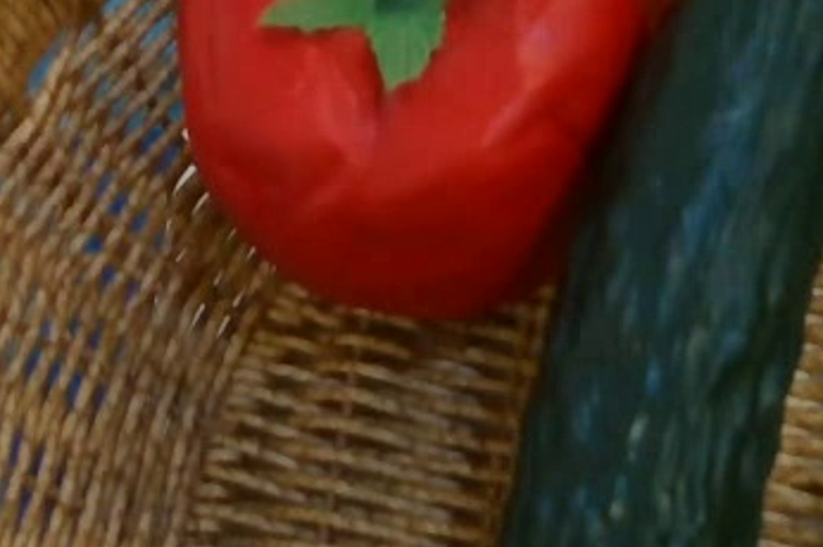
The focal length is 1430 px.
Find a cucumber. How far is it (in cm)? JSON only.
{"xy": [629, 541], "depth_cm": 18.7}
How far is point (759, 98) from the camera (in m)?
0.190
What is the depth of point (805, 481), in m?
0.234
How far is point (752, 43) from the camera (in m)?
0.192
